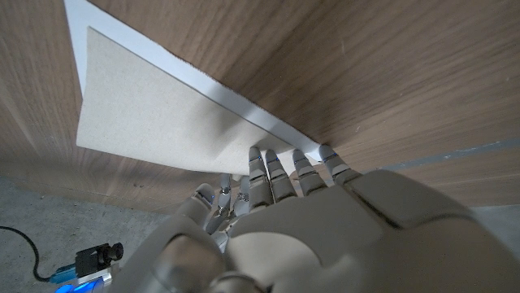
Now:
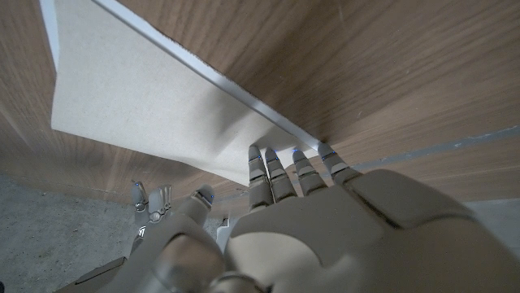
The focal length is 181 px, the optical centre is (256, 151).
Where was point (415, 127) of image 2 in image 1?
[409, 140]
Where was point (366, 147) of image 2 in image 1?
[363, 157]
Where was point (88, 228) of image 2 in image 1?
[85, 231]
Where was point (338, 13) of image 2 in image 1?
[341, 46]
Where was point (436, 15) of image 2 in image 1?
[425, 50]
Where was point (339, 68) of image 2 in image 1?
[340, 90]
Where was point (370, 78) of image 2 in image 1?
[368, 99]
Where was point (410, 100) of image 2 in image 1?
[404, 118]
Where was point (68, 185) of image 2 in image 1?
[68, 189]
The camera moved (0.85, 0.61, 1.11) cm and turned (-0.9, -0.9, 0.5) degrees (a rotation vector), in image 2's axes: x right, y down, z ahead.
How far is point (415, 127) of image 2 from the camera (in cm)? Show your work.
Same point in image 1: (409, 140)
Lens distortion: small
Corrected for the turn = (409, 140) rotated by (0.9, 0.9, -0.5) degrees = (414, 136)
Parallax in y = 136 - 127 = 9 px, too small to triangulate
Depth ≈ 15.5 cm
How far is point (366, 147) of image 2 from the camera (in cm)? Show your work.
Same point in image 1: (363, 157)
Lens distortion: small
Corrected for the turn = (363, 157) rotated by (0.9, 0.9, -0.5) degrees = (367, 153)
Parallax in y = 153 - 147 = 6 px, too small to triangulate
Depth ≈ 19.2 cm
